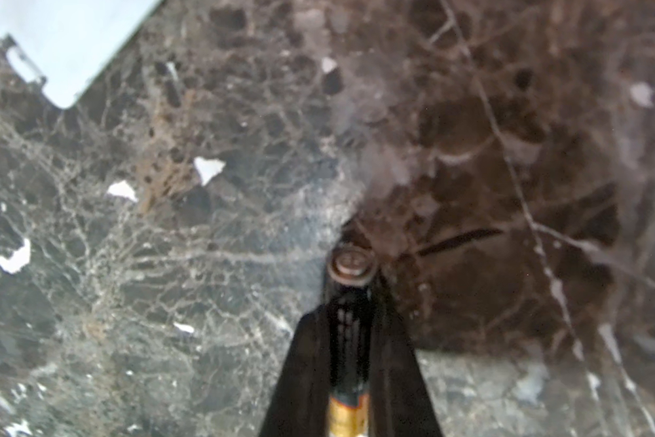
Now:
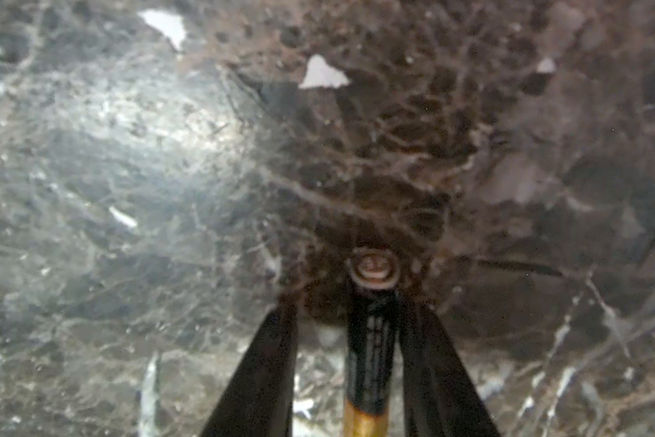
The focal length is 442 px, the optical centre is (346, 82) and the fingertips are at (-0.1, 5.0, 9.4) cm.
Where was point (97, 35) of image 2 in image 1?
[101, 216]
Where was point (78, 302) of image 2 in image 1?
[202, 400]
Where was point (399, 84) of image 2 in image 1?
[251, 145]
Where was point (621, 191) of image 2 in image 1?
[482, 124]
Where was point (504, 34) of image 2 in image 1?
[282, 64]
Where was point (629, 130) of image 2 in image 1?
[436, 68]
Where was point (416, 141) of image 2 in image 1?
[294, 179]
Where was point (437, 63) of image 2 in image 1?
[261, 115]
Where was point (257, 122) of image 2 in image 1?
[199, 223]
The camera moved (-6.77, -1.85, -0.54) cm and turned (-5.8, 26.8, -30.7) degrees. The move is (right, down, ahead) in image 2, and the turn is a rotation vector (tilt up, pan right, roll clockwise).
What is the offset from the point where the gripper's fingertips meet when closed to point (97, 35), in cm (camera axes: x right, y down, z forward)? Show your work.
Match in image 1: (101, 216)
Lens distortion: small
Corrected for the turn = (101, 216) rotated by (5.8, -26.8, 30.7) degrees = (-340, -67)
Disparity in x = -340 − 97 = -437 px
Pixels from centre = -340 − 346 = -686 px
Depth = (focal length × move right − pixels from centre × move ahead) / disparity = (442 × (-6.77) − (-686) × (-0.54)) / (-437) = (-2992.34 − 370.44) / (-437) = -3362.78 / (-437) = 7.7 cm
Right of the camera = (x − centre x) × depth / focal length = (97 − 346) × 7.7 / 442 = -4.3 cm
Down from the camera = (y − centre y) × depth / focal length = (35 − 82) × 7.7 / 442 = -0.8 cm
From the fingertips = (right, down, depth) − fingertips = (-4.3, -0.8, 7.7) − (-0.1, 5.0, 9.4) = (-4.2, -5.8, -1.7) cm
Between the fingers? no
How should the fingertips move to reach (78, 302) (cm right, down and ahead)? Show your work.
Match in image 1: (202, 400)
Lens distortion: small
Corrected for the turn = (202, 400) rotated by (5.8, -26.8, 30.7) degrees = (-277, 236)
Disparity in x = -277 − 78 = -355 px
Pixels from centre = -277 − 346 = -623 px
Depth = (focal length × move right − pixels from centre × move ahead) / disparity = (442 × (-6.77) − (-623) × (-0.54)) / (-355) = (-2992.34 − 336.42) / (-355) = -3328.76 / (-355) = 9.4 cm
Right of the camera ≈ -5.7 cm
Down from the camera ≈ 4.4 cm
From the fingertips = (right, down, depth) − fingertips = (-5.7, 4.4, 9.4) − (-0.1, 5.0, 9.4) = (-5.6, -0.6, 0.0) cm
Between the fingers? no
